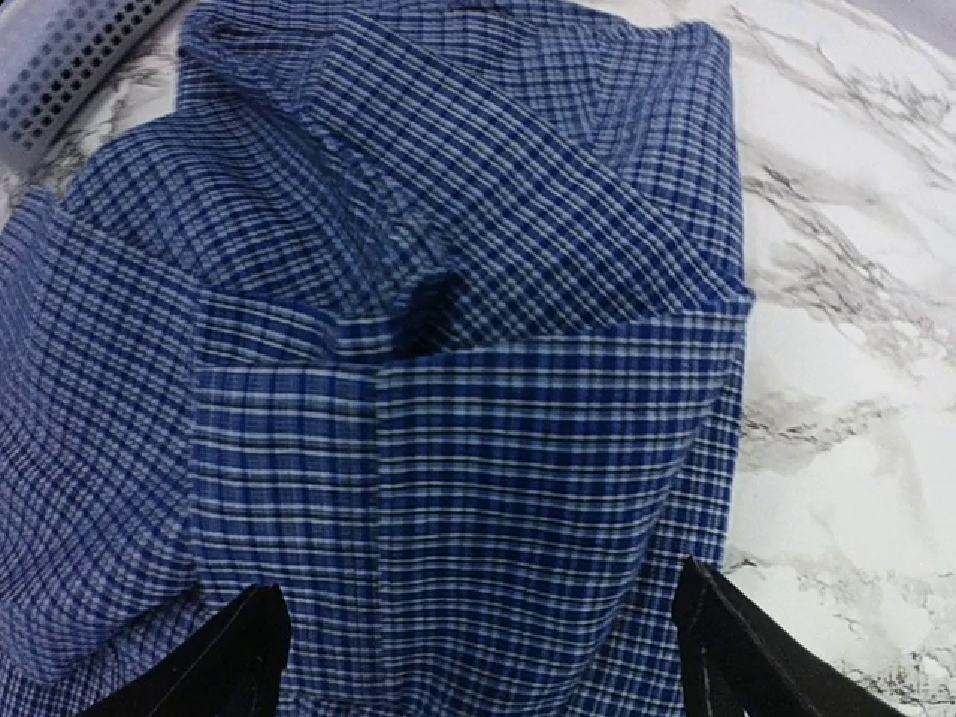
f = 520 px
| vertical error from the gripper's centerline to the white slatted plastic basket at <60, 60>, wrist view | Up: 16.1 cm |
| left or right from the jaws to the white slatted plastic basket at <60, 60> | Left |
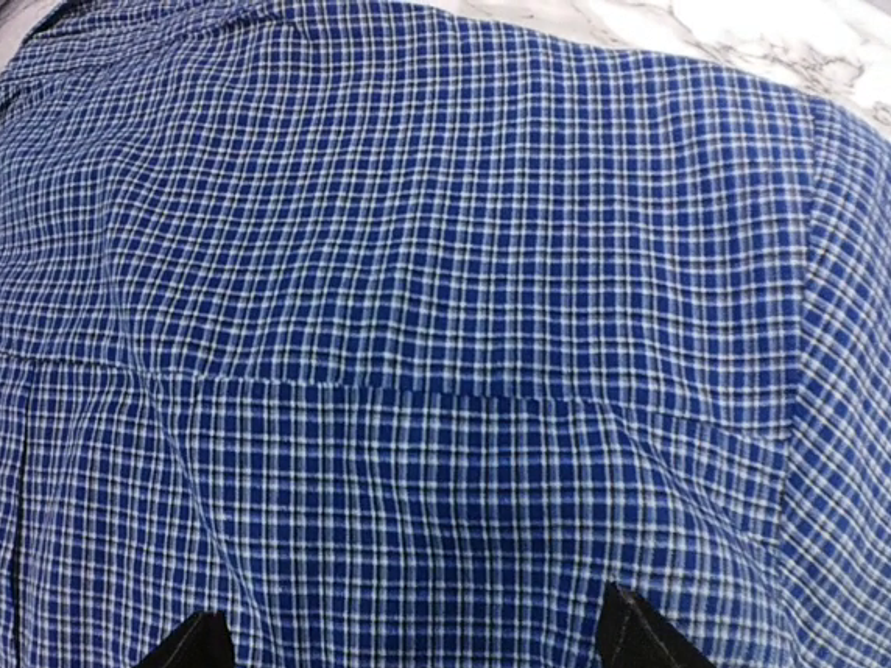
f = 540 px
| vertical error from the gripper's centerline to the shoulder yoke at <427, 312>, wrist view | Up: 4.0 cm |
